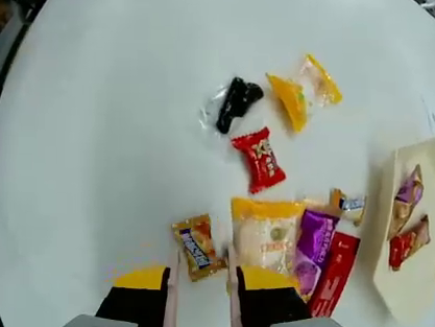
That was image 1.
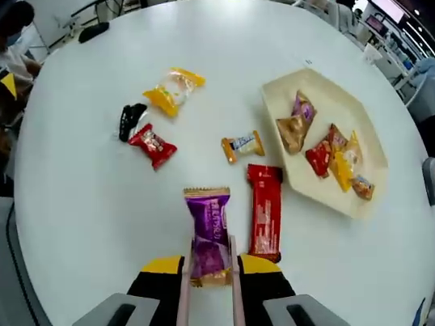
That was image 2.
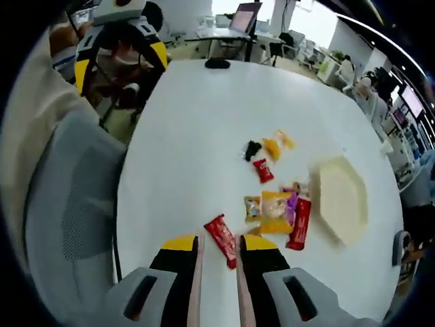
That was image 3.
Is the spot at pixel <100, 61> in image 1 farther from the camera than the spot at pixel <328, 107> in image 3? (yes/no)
No.
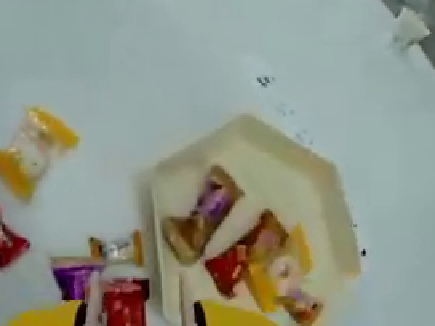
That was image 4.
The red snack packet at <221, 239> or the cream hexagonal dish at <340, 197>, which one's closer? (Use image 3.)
red snack packet
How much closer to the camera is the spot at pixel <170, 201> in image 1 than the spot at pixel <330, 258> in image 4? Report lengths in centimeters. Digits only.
16.3
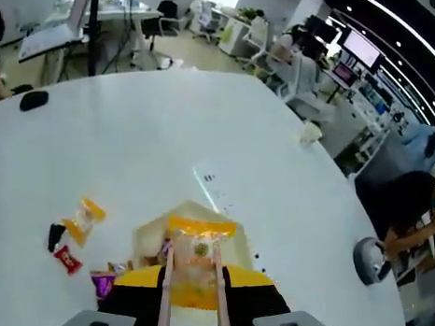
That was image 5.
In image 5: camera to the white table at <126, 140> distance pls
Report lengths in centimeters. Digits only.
41.6
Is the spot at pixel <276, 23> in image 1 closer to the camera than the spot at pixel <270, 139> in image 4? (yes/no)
Yes.
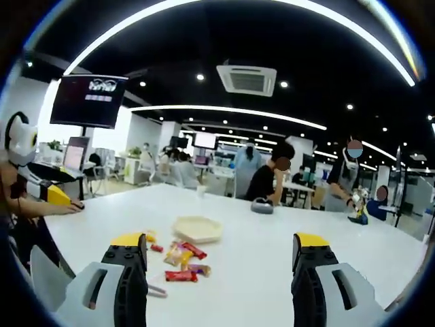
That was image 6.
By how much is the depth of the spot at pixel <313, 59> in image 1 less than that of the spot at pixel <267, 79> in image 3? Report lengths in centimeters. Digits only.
27.5
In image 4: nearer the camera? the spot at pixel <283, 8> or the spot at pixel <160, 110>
spot at pixel <160, 110>
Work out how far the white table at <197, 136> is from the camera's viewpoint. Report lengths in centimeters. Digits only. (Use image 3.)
29.3
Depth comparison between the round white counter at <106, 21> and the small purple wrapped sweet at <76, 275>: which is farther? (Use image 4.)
round white counter
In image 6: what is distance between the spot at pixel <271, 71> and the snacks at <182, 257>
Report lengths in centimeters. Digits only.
237.8
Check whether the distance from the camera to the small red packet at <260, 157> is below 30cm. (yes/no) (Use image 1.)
Yes.
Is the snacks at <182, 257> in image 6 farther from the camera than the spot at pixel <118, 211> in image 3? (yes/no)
Yes.
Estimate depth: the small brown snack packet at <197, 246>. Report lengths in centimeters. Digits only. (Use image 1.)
14.3
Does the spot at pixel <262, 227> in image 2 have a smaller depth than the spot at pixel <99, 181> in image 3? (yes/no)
Yes.
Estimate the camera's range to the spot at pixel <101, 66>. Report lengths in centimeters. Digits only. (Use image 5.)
184.3
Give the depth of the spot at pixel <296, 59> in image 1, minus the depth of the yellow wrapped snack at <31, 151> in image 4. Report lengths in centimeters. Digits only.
-4.4
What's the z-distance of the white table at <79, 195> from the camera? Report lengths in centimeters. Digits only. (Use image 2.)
14.1
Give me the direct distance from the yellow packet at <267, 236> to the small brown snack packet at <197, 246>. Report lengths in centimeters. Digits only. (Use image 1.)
4.8
